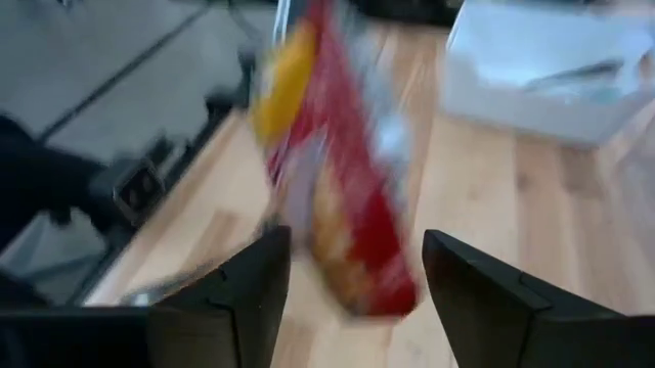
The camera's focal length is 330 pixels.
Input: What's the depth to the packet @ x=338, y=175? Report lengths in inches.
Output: 3.8 in.
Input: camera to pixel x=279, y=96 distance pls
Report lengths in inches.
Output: 4.5 in.
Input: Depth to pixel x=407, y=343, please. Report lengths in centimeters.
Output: 23.3 cm.
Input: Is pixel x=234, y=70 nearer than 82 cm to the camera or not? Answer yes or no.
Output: No.
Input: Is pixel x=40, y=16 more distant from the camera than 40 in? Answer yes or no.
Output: Yes.
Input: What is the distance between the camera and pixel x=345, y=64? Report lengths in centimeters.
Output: 10.5 cm.
